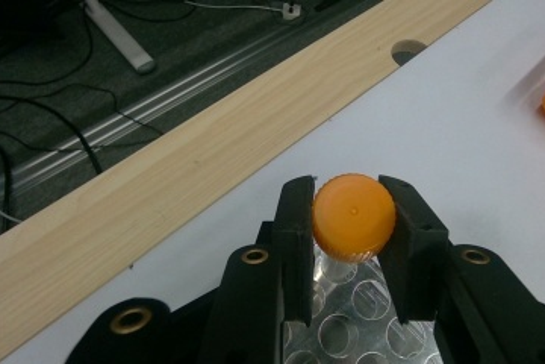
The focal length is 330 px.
<question>Depth comparison between the metal rack and the orange-capped tube: which is farther?</question>
<answer>the metal rack</answer>
<question>Find the depth of the wooden strip. A rough figure will do.</question>
<answer>~11 in</answer>
<question>The wooden strip located at (167, 173) to the metal rack located at (355, 319), how far? A rough figure will do.</question>
<answer>~8 in</answer>
